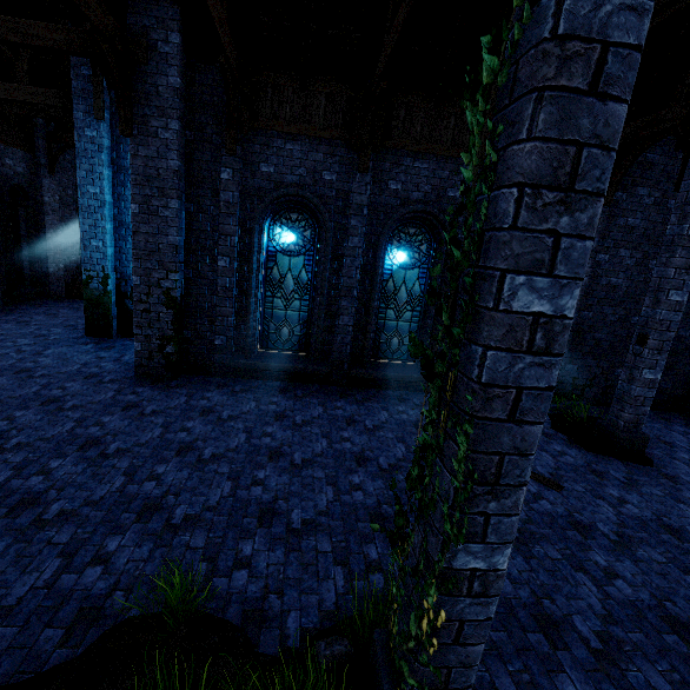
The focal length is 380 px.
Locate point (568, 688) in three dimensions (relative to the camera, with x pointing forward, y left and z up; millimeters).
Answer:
(3354, -1959, -3025)

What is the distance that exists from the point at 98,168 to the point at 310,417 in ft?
31.0

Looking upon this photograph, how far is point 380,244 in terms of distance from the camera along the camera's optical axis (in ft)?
29.6

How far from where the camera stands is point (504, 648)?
3630mm

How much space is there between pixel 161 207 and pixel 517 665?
9.35 meters

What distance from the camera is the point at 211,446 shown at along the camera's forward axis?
6.39 metres

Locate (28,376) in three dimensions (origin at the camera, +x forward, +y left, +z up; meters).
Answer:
(8.26, 7.13, -0.71)

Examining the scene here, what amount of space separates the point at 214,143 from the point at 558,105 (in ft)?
27.6

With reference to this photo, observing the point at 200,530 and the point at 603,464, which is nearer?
the point at 200,530

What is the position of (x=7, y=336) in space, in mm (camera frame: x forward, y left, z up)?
(10784, 9952, 254)

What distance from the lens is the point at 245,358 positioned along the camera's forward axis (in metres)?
9.36

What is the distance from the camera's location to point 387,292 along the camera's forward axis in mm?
10017

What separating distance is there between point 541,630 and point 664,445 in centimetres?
739

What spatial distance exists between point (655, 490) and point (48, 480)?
981 cm

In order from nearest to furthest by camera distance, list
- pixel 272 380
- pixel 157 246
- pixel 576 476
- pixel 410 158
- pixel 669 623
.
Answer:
pixel 669 623
pixel 576 476
pixel 157 246
pixel 410 158
pixel 272 380

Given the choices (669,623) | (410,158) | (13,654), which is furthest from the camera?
(410,158)

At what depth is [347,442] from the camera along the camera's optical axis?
7.17 m

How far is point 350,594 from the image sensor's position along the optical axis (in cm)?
397

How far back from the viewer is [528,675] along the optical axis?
11.2 ft

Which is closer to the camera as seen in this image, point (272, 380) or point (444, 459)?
point (444, 459)

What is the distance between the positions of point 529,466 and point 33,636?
4.26 m

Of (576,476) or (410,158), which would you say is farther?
(410,158)

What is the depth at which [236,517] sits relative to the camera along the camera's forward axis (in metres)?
4.84
